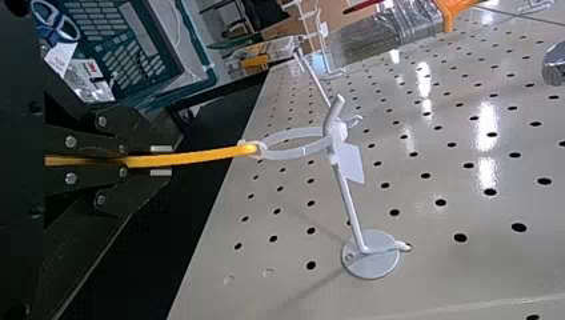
<question>Could you tell me how far apart point (228, 139) and the point at (349, 206) really are (centimeters)? Digits only.</question>
<answer>46.2</answer>
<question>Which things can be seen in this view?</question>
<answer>There is a black gripper, a yellow strip, a white stand with a ring, a pale board full of holes, a clear item with an orange end, and a teal surface in the background.</answer>
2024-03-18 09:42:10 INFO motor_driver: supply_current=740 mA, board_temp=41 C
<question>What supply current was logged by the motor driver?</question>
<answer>740 mA</answer>
<question>Guess how far point (200, 247) is from the lens. (Unit: centimeters) Digits only.</question>
<answer>23.4</answer>
<question>Which one is deeper in the image, point (373, 180) or the point at (349, 206)?</question>
<answer>point (373, 180)</answer>
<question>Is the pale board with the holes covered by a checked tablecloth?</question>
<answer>No, the board is bare where it can be seen.</answer>
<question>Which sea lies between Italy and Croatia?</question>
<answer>The Adriatic Sea lies between Italy and Croatia.</answer>
<question>Range to point (503, 171) (centimeters)? Digits only.</question>
<answer>18.7</answer>
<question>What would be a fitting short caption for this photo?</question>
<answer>White ring holder on a perforated board</answer>
